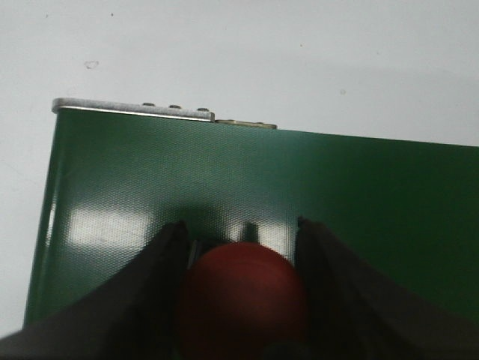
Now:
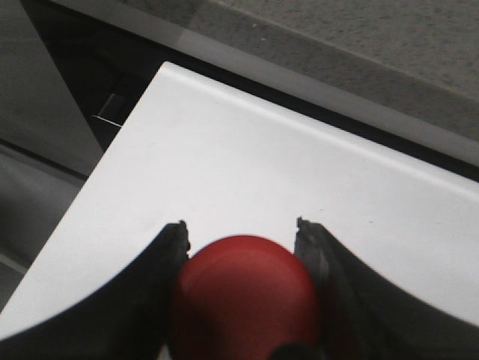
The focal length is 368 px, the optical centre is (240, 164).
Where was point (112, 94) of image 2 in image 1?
out of view
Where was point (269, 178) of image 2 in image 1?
out of view
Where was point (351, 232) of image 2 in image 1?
[82, 30]
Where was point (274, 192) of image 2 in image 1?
out of view
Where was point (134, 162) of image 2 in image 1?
out of view
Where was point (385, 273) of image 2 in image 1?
[128, 64]
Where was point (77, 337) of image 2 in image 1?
on the gripper
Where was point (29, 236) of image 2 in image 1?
out of view
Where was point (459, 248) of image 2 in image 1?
[213, 16]
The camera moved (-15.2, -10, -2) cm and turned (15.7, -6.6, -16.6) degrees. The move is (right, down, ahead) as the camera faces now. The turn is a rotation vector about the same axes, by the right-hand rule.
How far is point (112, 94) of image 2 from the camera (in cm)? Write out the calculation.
Match in image 1: out of view, so can't triangulate
Estimated depth ≈ 49.1 cm
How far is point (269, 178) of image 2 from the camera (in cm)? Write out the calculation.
Match in image 1: out of view, so can't triangulate
Estimated depth ≈ 32.6 cm
